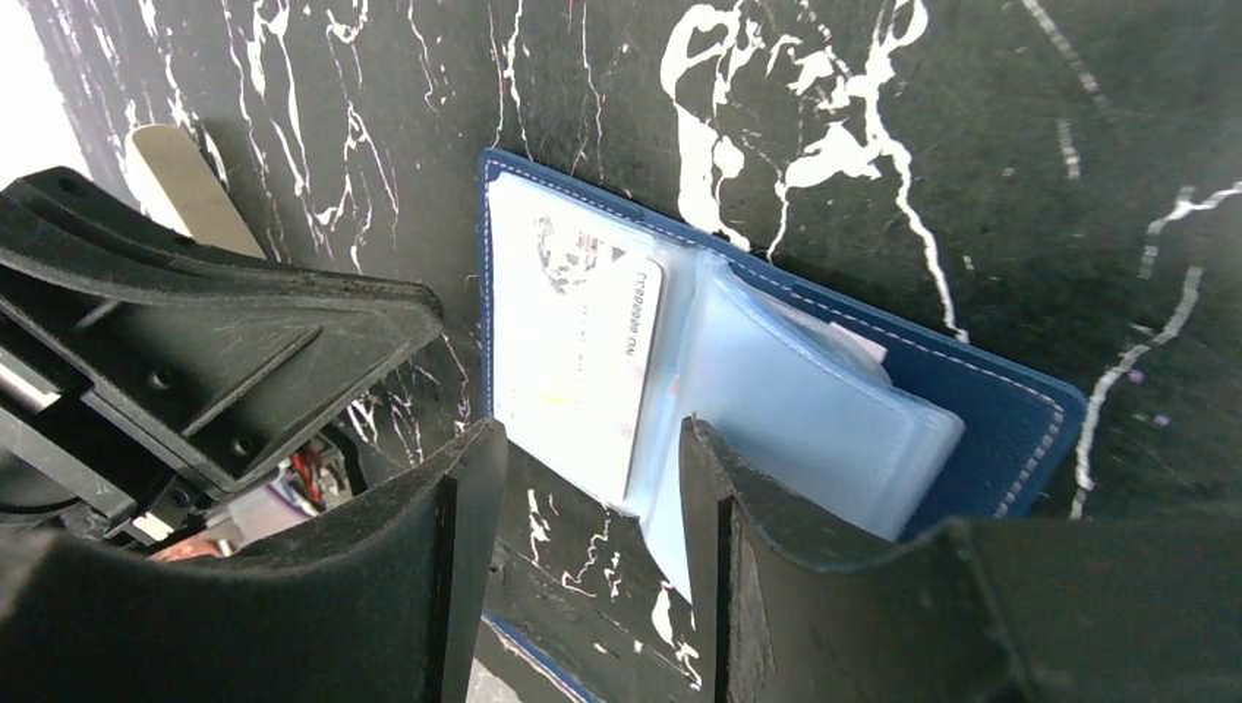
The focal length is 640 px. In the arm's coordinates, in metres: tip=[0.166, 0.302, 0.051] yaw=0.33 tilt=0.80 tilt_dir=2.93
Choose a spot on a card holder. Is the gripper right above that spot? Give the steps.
Card holder: at (649, 328)
Going straight down, the gripper lands at: (659, 387)
Offset right in the image ≈ -0.003 m
Offset up in the image ≈ 0.016 m
Image right, in the arm's axes = (cos(yaw), sin(yaw)) = (cos(0.33), sin(0.33)) = (0.946, 0.324)
Image up, in the arm's axes = (-sin(yaw), cos(yaw)) = (-0.324, 0.946)
Move = offset right * image right + offset up * image up = -0.003 * (0.946, 0.324) + 0.016 * (-0.324, 0.946) = (-0.008, 0.014) m
New position = tip + move = (0.166, 0.302) + (-0.008, 0.014) = (0.158, 0.316) m
Distance to move = sqrt((-0.008)^2 + 0.014^2) = 0.016 m
Lined up (within 0.02 m)? 0.016 < 0.02, so yes
